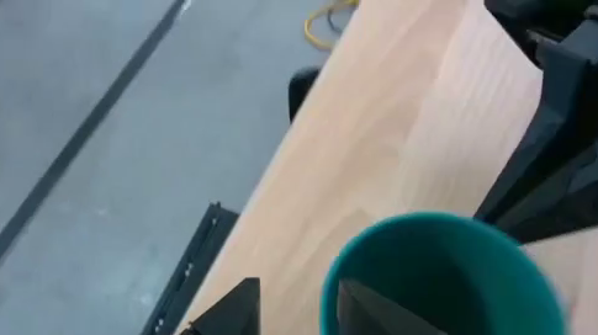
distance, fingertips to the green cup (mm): 80
